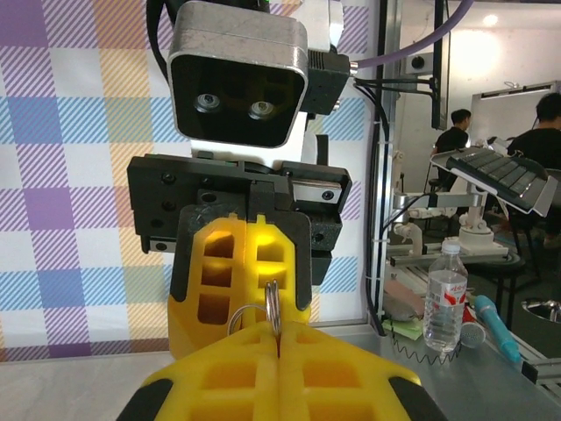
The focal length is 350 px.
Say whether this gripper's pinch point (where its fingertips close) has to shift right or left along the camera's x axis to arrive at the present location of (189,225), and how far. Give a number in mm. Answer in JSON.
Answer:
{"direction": "left", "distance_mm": 33}

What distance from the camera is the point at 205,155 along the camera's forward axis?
0.634ft

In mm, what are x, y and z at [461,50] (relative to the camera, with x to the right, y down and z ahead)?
(2316, -2007, 4245)

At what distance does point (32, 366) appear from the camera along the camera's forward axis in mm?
670

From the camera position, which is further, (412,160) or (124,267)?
(412,160)

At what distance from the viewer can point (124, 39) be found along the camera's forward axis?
25.36 inches

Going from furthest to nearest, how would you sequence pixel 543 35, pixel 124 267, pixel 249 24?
pixel 543 35 → pixel 124 267 → pixel 249 24

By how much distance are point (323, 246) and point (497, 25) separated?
5334 millimetres

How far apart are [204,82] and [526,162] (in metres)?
0.946

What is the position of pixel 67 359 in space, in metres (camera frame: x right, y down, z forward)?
(-0.423, 0.299, 0.691)

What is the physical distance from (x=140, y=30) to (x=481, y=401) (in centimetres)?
89.3

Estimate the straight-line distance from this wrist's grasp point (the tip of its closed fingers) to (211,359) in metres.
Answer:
0.026

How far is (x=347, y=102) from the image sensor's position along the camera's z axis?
0.719m

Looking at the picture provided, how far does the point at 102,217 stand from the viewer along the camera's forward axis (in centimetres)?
71.8

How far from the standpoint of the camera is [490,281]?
1657mm

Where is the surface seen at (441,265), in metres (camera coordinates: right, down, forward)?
(0.331, 0.107, 0.684)

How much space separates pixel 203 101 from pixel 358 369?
0.095 metres

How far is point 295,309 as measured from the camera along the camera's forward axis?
0.402 feet

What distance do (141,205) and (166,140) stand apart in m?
0.590

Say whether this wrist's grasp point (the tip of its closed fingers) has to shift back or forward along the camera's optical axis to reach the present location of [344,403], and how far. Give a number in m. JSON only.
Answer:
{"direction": "back", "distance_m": 0.034}

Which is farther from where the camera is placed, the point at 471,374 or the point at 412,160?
the point at 412,160

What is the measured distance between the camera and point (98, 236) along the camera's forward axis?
2.382 feet

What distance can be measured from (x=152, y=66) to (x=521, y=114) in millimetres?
4718

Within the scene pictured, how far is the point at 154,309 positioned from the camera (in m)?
0.772

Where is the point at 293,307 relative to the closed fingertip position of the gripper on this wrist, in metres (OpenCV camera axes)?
(0.005, -0.001, 0.030)

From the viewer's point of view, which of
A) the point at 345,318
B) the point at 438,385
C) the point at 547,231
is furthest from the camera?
the point at 547,231
